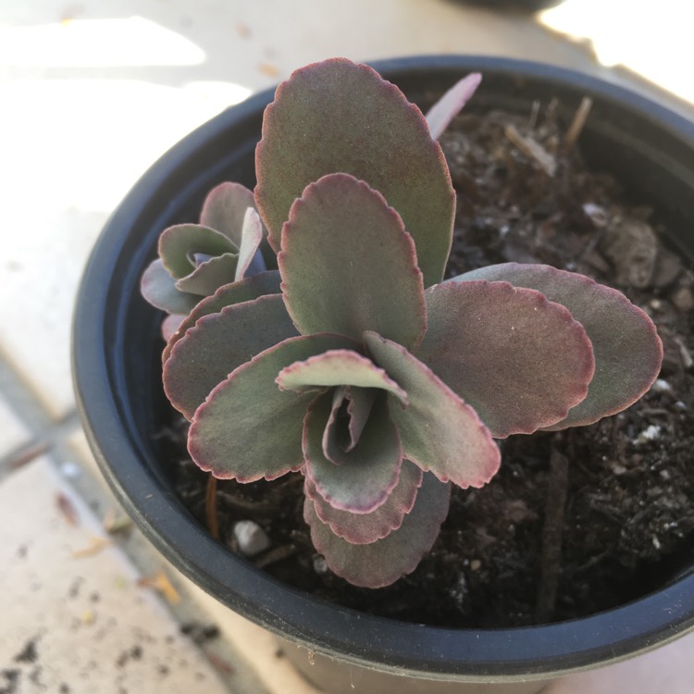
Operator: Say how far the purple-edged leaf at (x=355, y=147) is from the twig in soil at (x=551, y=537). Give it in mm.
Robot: about 123 millimeters
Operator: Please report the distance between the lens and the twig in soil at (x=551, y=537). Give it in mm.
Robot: about 294 millimeters
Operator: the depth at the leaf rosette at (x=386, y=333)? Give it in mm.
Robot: about 231 millimeters
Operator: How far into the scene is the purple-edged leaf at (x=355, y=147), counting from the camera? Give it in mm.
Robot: about 237 millimeters
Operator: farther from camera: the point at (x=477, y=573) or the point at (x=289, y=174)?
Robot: the point at (x=477, y=573)
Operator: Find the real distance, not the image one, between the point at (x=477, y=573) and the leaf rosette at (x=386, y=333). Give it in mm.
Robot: about 92 millimeters
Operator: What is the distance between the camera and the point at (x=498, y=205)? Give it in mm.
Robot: about 358 millimeters
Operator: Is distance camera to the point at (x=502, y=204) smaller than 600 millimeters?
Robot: yes
